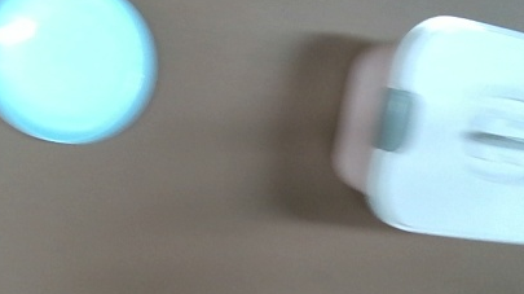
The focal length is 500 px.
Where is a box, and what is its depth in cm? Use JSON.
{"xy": [487, 130], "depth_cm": 56.6}
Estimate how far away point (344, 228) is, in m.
0.725
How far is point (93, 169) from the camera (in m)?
0.616
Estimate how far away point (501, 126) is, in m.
0.570
